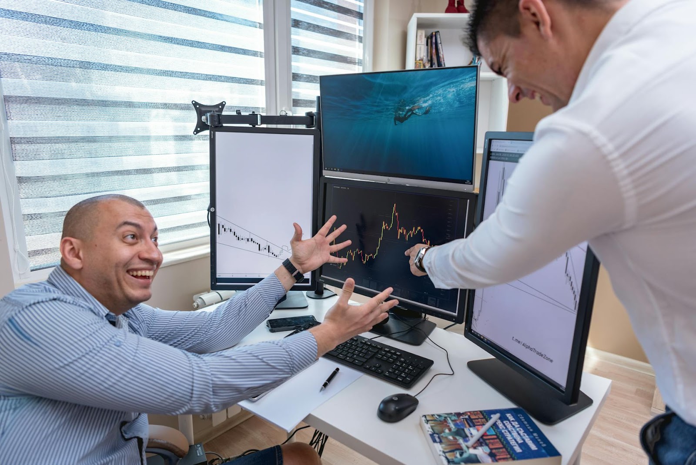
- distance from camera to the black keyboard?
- approx. 1.44 m
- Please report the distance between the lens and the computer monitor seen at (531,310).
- approx. 1.29 m
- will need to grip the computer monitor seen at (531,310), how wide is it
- approx. 0.29 m
